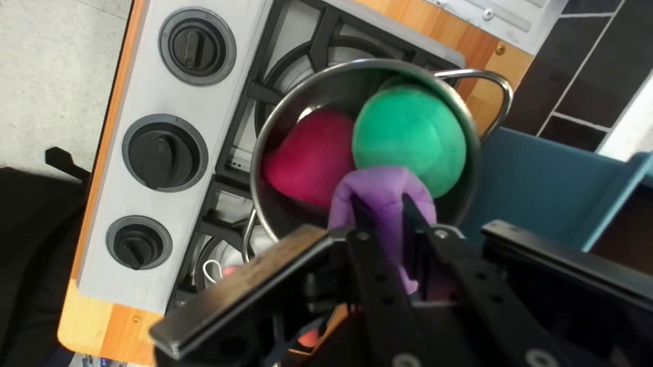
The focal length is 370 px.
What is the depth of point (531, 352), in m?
0.069
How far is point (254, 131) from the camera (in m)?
0.260
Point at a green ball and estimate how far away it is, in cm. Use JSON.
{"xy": [409, 135], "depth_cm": 17.1}
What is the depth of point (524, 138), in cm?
20.6
